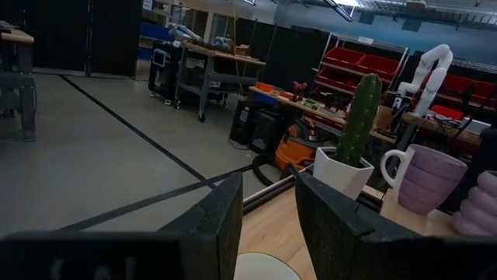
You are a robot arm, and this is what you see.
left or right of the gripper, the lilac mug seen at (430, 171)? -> Right.
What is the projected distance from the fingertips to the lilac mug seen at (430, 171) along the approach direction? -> 10.6 inches.
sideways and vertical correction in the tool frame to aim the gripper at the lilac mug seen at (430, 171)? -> 11.1 inches right; 5.0 inches down.
